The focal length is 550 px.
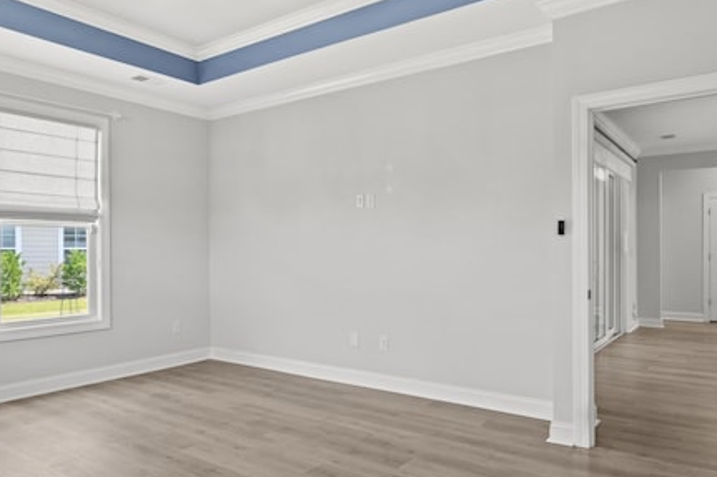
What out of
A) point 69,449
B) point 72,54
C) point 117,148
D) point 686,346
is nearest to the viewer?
point 69,449

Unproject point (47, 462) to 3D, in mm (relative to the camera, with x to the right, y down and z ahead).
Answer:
(-1838, 1325, 3130)

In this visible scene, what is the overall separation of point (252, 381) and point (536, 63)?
3628 millimetres

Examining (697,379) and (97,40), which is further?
(697,379)

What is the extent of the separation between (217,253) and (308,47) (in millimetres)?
2665

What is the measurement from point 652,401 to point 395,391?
207cm

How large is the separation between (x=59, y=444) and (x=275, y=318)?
251cm

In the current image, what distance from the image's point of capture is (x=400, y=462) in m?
3.23

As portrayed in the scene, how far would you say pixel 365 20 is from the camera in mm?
4135

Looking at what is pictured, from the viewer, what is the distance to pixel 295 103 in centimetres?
553

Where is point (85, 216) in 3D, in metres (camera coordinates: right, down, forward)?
(-2.56, -0.20, 5.01)

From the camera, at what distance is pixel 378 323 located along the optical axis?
4.93m

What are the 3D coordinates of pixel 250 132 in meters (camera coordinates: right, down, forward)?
(-1.17, -1.14, 5.85)

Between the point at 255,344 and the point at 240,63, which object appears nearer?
the point at 240,63

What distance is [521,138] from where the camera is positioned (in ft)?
13.7

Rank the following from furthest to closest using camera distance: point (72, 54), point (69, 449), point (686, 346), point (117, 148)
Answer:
point (686, 346), point (117, 148), point (72, 54), point (69, 449)

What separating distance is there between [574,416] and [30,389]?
4284 mm

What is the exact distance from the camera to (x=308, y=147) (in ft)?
17.8

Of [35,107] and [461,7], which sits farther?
[35,107]

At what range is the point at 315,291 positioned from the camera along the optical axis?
5366mm

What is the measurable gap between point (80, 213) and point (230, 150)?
1.73 m

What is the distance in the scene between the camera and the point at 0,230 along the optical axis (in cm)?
444

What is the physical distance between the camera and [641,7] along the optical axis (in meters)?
3.42
